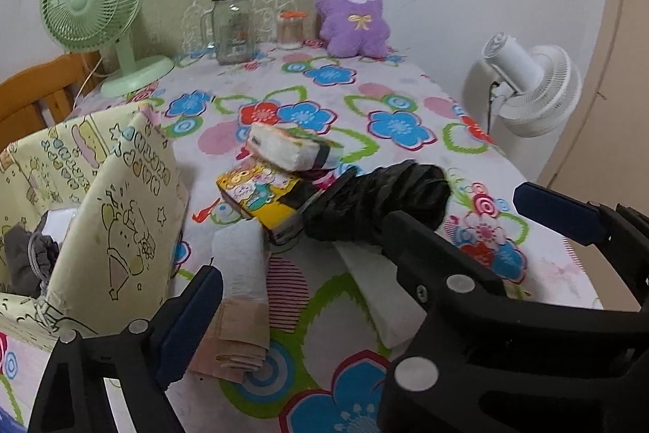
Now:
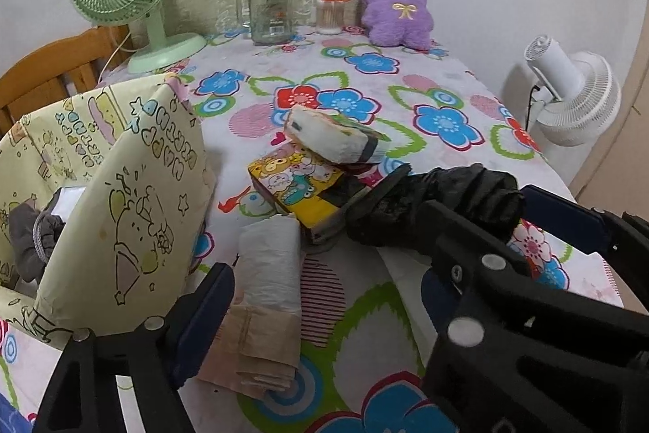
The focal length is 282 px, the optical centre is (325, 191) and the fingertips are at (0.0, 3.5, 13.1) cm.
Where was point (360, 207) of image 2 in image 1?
[314, 207]
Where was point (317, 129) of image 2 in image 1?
[273, 142]
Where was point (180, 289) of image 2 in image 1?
[164, 291]
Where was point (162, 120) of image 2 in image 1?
[139, 143]
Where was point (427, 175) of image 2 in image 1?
[370, 174]
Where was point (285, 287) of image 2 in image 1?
[252, 280]
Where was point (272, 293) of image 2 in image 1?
[241, 285]
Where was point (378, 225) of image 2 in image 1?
[329, 222]
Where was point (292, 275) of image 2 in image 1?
[258, 270]
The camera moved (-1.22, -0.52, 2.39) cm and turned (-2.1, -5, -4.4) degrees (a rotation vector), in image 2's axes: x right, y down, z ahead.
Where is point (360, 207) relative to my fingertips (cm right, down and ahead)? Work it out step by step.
Match in image 1: (314, 207)
Lens distortion: small
With the camera's turn undone = (314, 207) rotated by (2.1, 5, 4.4) degrees = (338, 197)
Disparity in x = 338 - 360 = -22 px
Pixels from centre = 338 - 325 = 13 px
Depth = (focal length * move right - pixels from centre * move ahead) / disparity = (282 * (-1.22) - 13 * 2.39) / (-22) = (-344.04 - 31.07) / (-22) = -375.11 / (-22) = 17.1 cm
Right of the camera = (x - centre x) * depth / focal length = (360 - 325) * 17.1 / 282 = 2.1 cm
Down from the camera = (y - centre y) * depth / focal length = (207 - 191) * 17.1 / 282 = 1.0 cm
Offset = (right, down, depth) - fingertips = (2.1, 1.0, 17.1) - (0.0, 3.5, 13.1) = (2.1, -2.5, 4.0) cm
Is that point where the fingertips would close? no
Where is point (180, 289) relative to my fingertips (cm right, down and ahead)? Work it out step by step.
Match in image 1: (164, 291)
Lens distortion: too large to triangulate
Depth by eye ~ 14.1 cm
Right of the camera ~ -8.4 cm
Down from the camera ~ 5.7 cm
Offset = (right, down, depth) - fingertips = (-8.4, 5.7, 14.1) - (0.0, 3.5, 13.1) = (-8.4, 2.2, 1.0) cm
Is that point where the fingertips would close? no
